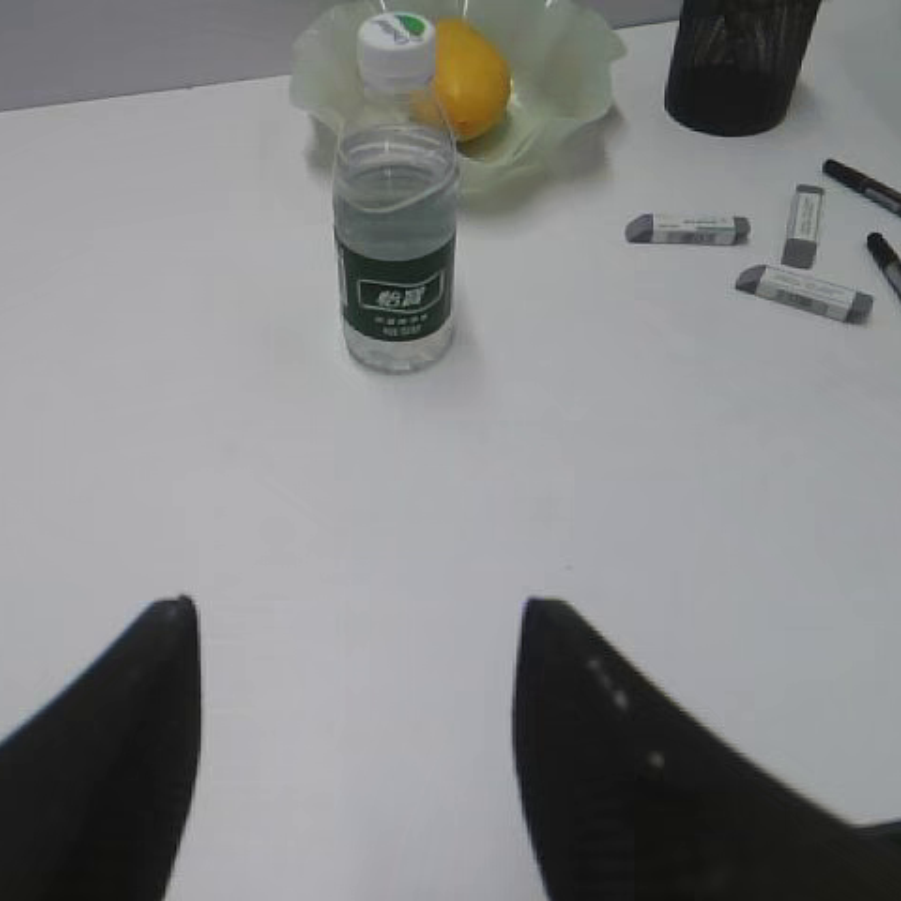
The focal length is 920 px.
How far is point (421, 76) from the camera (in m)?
0.38
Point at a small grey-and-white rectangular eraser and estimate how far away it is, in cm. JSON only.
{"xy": [815, 295], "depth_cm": 48.4}
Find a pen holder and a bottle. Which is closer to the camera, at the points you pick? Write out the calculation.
Pen holder: pixel (740, 47), depth ≈ 56.5 cm
Bottle: pixel (395, 160), depth ≈ 40.1 cm
Depths: 40.1 < 56.5
Closer to the camera: bottle
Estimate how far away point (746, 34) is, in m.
0.56
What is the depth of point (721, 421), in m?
0.45
